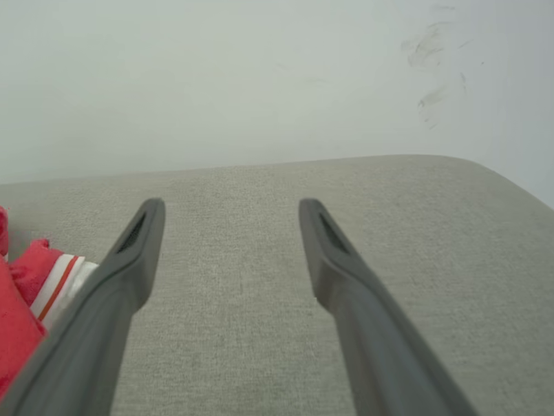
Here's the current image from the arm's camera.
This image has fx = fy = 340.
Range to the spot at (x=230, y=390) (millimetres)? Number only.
195
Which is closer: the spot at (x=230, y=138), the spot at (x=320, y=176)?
spot at (x=320, y=176)
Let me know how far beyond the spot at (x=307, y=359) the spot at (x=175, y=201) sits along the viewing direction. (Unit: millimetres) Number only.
150
